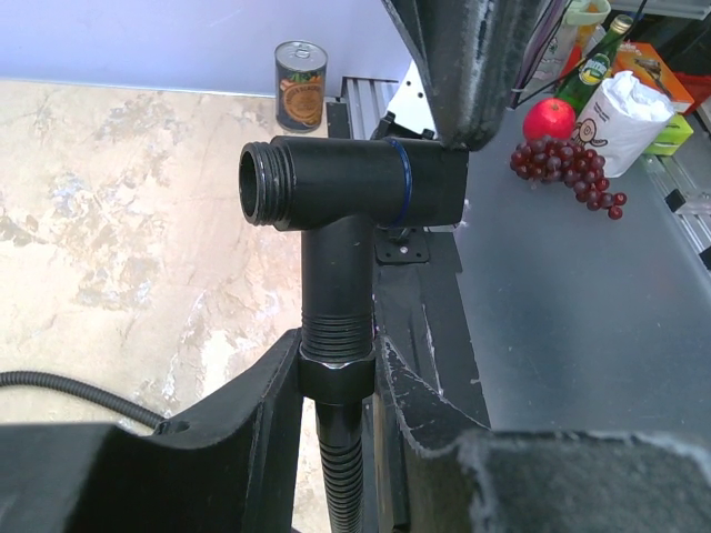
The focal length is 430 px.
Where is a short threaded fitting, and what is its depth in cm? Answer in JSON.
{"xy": [264, 163], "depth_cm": 10.1}
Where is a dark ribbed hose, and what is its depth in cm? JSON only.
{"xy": [20, 378], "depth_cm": 41.7}
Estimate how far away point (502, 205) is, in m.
0.643
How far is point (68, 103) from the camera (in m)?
0.641
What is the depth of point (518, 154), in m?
0.658
